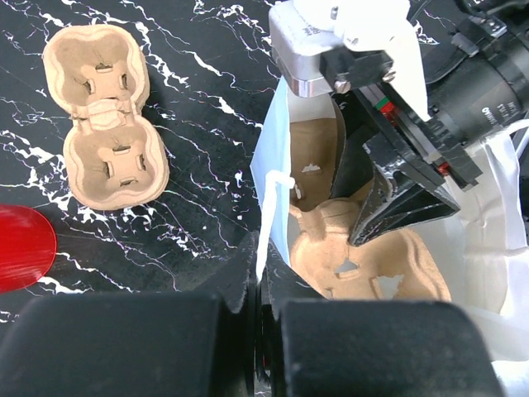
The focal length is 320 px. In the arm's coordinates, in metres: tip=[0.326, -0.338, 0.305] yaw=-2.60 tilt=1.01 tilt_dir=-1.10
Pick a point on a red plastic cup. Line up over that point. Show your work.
Red plastic cup: at (28, 240)
Spot straight below the gripper: (240, 245)
Gap right in the picture ≈ -0.239 m
Gap up in the picture ≈ 0.002 m
Picture right, in the arm's axes = (cos(yaw), sin(yaw)) = (cos(-2.60), sin(-2.60)) = (-0.857, -0.516)
Picture up, in the arm's axes = (-sin(yaw), cos(yaw)) = (0.516, -0.857)
Move = gap right × picture right + gap up × picture up = -0.239 × (-0.857, -0.516) + 0.002 × (0.516, -0.857) = (0.206, 0.122) m
New position = tip + move = (0.326, -0.338) + (0.206, 0.122) = (0.532, -0.216) m
Length of the move = √(0.206² + 0.122²) = 0.239 m
Already lined up (within 0.02 m)? 0.239 ≥ 0.02, so no
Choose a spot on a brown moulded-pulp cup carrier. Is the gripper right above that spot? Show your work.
Brown moulded-pulp cup carrier: at (94, 62)
Spot straight below the gripper: (240, 245)
Gap right in the picture ≈ -0.189 m
Gap up in the picture ≈ 0.225 m
Picture right, in the arm's axes = (cos(yaw), sin(yaw)) = (cos(-2.60), sin(-2.60)) = (-0.857, -0.516)
Picture up, in the arm's axes = (-sin(yaw), cos(yaw)) = (0.516, -0.857)
Move = gap right × picture right + gap up × picture up = -0.189 × (-0.857, -0.516) + 0.225 × (0.516, -0.857) = (0.278, -0.095) m
New position = tip + move = (0.326, -0.338) + (0.278, -0.095) = (0.604, -0.433) m
Length of the move = √(0.278² + (-0.095)²) = 0.294 m
Lined up (within 0.02 m)? 0.294 ≥ 0.02, so no
